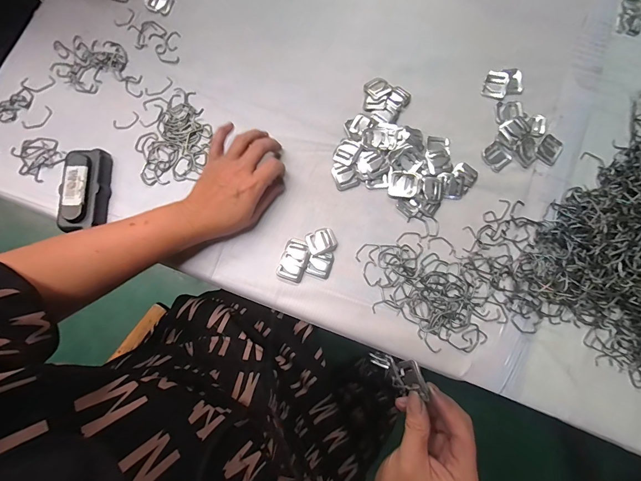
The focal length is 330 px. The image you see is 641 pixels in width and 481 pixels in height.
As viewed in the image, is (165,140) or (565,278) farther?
(165,140)

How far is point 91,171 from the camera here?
0.399 metres

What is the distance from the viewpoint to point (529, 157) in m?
0.432

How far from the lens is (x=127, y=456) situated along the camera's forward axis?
0.210 meters

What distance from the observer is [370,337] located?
391 millimetres

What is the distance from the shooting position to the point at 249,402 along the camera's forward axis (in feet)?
1.183

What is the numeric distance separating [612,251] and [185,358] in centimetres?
51.1

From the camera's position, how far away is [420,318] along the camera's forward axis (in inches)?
15.45

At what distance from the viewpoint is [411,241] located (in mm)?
410

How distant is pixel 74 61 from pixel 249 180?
320 mm

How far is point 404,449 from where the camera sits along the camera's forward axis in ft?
0.886

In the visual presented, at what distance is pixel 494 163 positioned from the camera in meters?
0.431

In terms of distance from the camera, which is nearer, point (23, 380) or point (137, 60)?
point (23, 380)

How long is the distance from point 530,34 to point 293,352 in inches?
22.67

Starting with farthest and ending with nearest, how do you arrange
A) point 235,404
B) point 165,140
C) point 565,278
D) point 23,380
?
point 165,140, point 565,278, point 235,404, point 23,380

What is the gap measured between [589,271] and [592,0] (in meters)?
0.407

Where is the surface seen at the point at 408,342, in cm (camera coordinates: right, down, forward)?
(10.3, 12.0, 38.8)

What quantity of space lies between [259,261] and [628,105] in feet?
1.762

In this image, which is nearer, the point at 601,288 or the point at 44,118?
the point at 601,288

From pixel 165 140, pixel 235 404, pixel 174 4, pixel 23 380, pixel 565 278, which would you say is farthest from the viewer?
pixel 174 4

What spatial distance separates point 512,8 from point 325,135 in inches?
13.64

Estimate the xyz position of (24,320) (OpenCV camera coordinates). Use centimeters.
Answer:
(-20.5, 5.5, 22.9)

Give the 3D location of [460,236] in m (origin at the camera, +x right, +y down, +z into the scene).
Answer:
(0.175, -0.005, 0.413)
